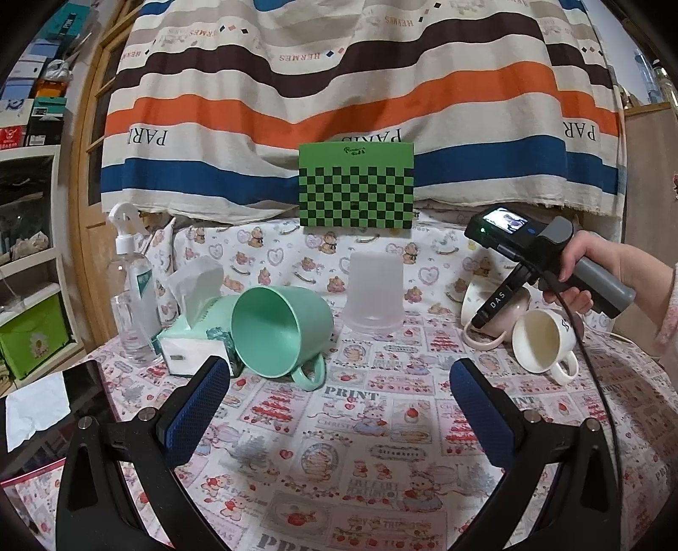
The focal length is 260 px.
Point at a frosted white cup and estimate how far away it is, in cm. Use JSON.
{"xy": [374, 294], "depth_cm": 37.0}
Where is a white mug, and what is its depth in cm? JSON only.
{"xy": [540, 343], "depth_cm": 26.4}
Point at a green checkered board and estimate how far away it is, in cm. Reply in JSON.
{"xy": [355, 190], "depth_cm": 37.1}
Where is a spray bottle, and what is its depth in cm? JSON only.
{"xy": [131, 292], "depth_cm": 24.3}
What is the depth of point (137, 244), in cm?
47.8
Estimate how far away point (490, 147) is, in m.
0.346
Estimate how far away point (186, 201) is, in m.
0.423
